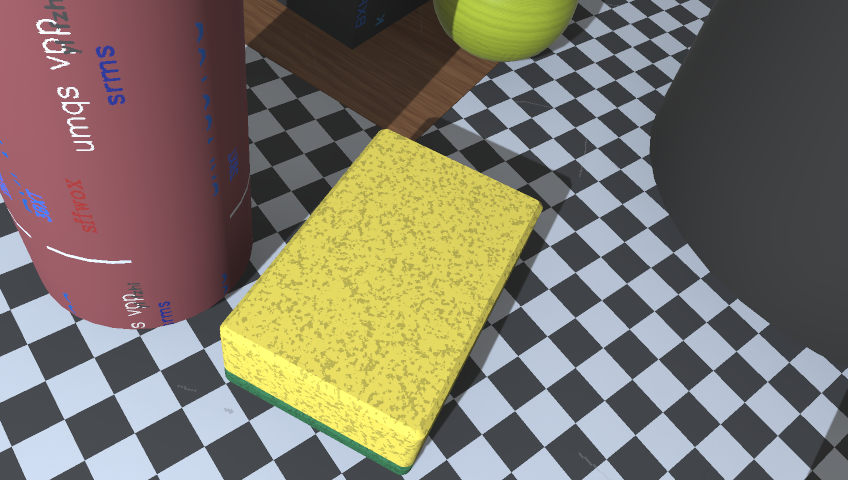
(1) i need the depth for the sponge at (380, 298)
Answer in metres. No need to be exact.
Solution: 0.22
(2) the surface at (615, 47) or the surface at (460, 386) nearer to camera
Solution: surface at (460, 386)
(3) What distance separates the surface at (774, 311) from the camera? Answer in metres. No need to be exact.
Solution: 0.27
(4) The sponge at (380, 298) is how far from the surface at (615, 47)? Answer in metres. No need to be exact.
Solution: 0.23
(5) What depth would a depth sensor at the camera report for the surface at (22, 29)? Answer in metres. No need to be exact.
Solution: 0.13
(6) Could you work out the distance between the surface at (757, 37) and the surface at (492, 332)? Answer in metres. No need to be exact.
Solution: 0.14
